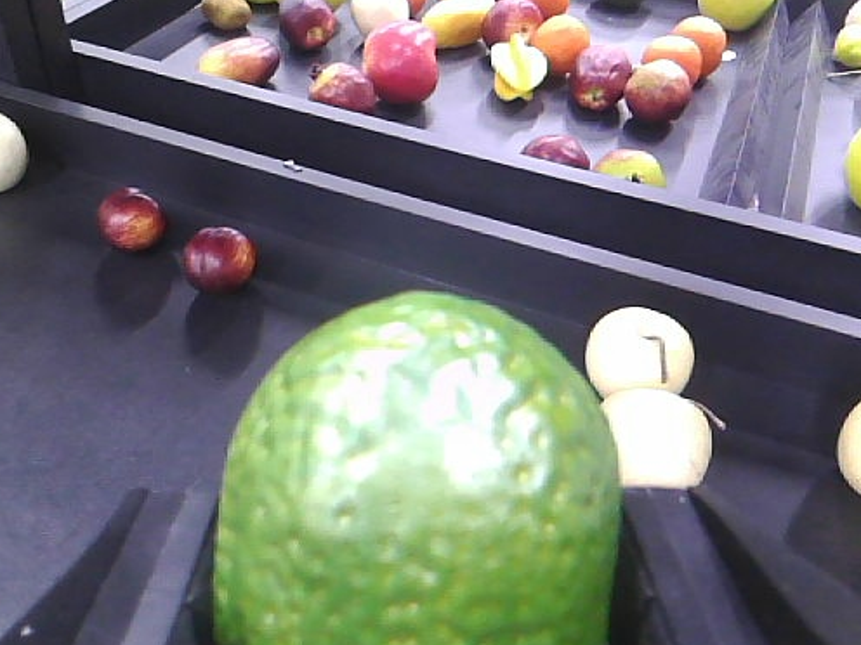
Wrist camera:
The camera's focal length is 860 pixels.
In the camera's image, would moving the red fruit at <129, 215> straight to the right head it toward the big bumpy green fruit at <422, 498>?
Answer:
yes
Suppose a hand passes sideways just in front of the lens, blocking the big bumpy green fruit at <422, 498> later than the red fruit at <129, 215>. From which side, right or left, did it enter?
Answer:
left
